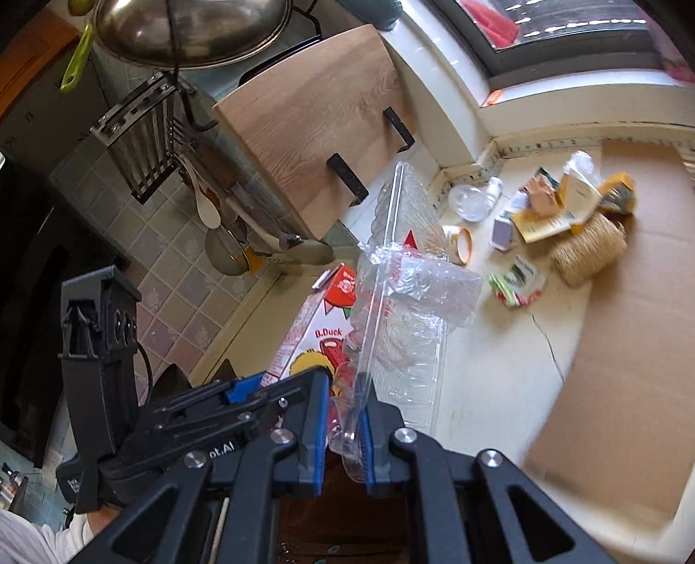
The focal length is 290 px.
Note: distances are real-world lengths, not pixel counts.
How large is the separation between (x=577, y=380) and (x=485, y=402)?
85mm

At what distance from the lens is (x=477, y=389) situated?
0.22 metres

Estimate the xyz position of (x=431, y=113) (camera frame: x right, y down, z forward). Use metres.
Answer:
(0.151, -0.305, 0.430)

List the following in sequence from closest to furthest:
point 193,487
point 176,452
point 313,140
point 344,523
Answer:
point 193,487 < point 176,452 < point 313,140 < point 344,523

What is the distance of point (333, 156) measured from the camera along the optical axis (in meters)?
0.34

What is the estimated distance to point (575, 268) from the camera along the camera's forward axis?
206 mm

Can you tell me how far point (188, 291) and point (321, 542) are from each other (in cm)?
75.2

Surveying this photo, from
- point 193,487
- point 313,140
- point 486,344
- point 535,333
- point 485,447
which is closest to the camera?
point 193,487

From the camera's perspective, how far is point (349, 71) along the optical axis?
316 mm

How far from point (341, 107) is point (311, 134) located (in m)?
0.07

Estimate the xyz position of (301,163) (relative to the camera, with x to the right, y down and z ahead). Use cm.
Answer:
(-5.5, -14.7, 32.6)

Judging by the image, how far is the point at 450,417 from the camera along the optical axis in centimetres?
22.0

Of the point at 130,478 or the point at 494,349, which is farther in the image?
the point at 494,349

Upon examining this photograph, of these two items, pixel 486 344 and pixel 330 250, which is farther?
pixel 330 250

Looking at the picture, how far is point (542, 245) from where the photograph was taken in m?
0.27

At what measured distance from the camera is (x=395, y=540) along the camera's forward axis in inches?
22.39

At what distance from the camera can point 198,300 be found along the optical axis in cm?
75.6

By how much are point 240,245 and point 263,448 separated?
1.901 feet

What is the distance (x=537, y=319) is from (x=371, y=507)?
1.835 feet

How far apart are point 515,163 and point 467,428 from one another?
0.45 m

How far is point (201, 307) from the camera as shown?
2.504ft

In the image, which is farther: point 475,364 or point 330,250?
point 330,250

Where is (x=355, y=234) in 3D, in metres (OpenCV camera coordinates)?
(0.012, -0.075, 0.439)
